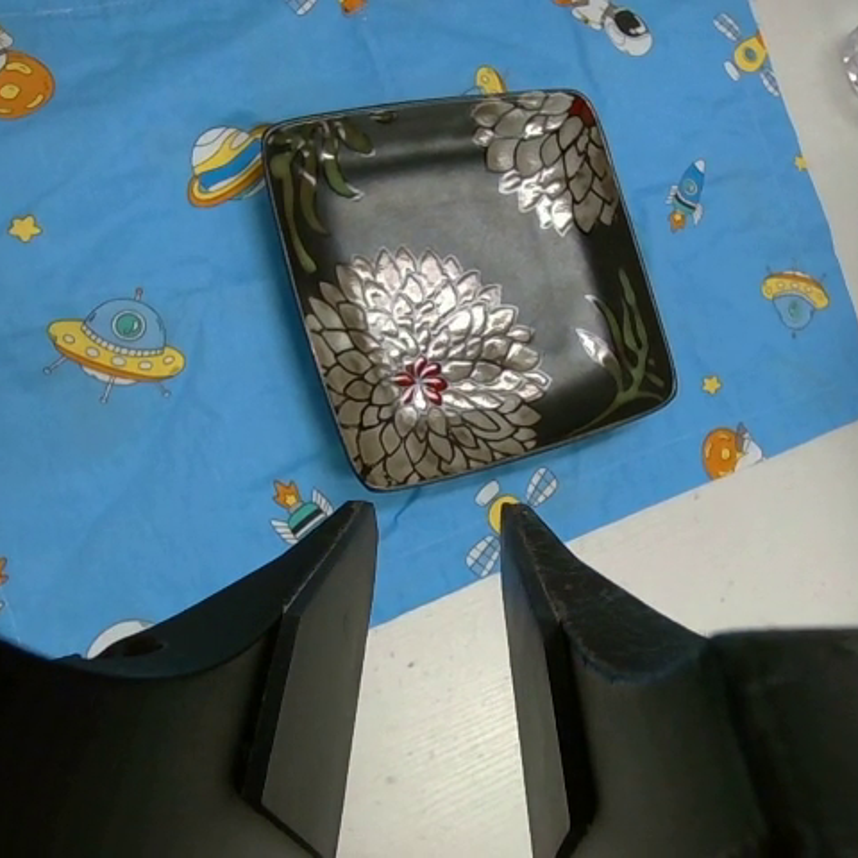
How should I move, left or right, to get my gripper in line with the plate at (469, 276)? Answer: Right
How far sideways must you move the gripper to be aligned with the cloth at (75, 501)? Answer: 16.7 centimetres left
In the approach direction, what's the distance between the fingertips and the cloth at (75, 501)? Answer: 9.4 centimetres
